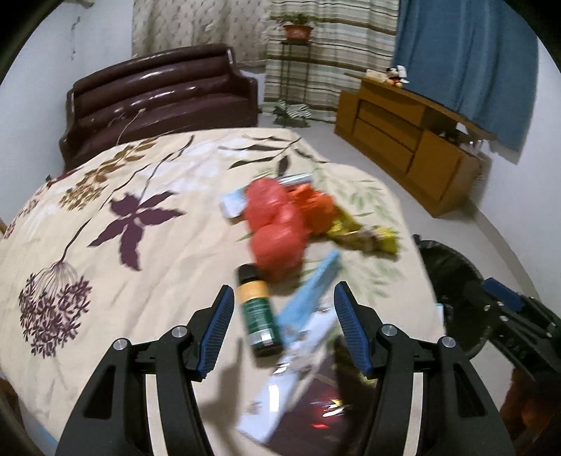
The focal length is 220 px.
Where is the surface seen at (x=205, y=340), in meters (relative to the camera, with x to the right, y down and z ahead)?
(-0.030, 0.040, 0.072)

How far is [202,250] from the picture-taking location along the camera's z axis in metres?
0.189

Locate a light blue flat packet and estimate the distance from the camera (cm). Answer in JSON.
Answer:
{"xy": [310, 291], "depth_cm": 15.4}

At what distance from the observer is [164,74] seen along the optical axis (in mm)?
1460

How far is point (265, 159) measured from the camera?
1.093ft

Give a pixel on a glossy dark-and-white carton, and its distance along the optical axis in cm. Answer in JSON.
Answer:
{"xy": [295, 396], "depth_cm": 9.9}

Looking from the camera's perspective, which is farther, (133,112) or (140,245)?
(133,112)

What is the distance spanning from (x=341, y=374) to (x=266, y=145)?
0.377m

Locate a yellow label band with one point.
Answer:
[254, 290]

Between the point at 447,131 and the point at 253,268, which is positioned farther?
the point at 447,131

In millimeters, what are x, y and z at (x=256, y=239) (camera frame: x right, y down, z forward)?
(-21, 2, 165)

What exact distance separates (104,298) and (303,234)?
192 millimetres

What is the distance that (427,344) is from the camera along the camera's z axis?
2.61 inches

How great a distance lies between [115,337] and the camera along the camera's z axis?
0.120m

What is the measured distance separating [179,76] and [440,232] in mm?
2675

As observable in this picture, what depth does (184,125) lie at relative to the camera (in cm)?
150.7

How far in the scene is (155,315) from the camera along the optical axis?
141 mm

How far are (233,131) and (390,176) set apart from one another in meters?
1.441

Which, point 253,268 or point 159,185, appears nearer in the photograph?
point 253,268

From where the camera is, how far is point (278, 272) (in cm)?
16.1
